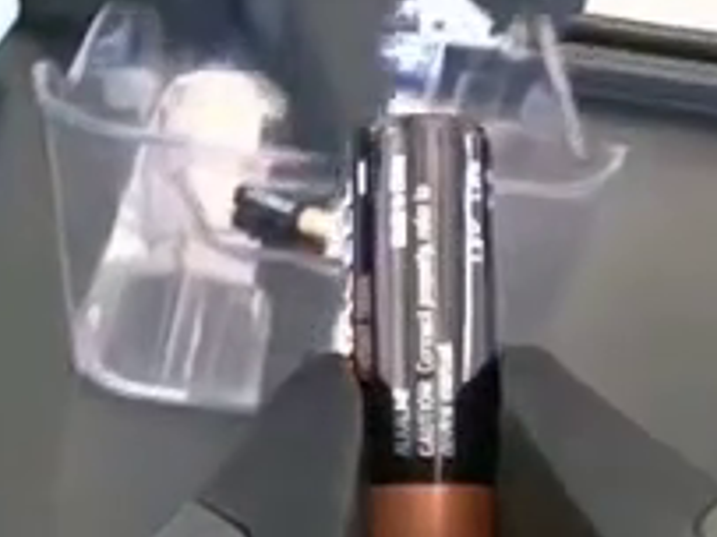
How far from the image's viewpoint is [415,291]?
0.338 feet

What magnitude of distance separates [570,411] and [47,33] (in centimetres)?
52.2

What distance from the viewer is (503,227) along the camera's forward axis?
1.074 feet

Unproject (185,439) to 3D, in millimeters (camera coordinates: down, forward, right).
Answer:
(54, 362, -55)

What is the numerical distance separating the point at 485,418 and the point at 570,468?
1.7 centimetres

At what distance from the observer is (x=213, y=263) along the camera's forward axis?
34.2cm

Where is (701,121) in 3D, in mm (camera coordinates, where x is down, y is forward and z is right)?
(-78, 604, 180)

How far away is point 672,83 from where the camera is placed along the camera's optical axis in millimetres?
608

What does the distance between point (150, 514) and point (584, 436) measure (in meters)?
0.26

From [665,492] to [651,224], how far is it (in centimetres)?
44.1

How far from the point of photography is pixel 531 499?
0.305 feet

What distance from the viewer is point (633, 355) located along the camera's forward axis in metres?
0.43

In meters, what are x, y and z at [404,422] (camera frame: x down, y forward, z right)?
(0.013, 0.102, 0.004)

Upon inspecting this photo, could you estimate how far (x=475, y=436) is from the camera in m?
0.10

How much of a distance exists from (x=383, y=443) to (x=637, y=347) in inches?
13.83

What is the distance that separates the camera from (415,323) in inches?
4.03

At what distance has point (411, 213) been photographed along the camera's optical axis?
99 mm
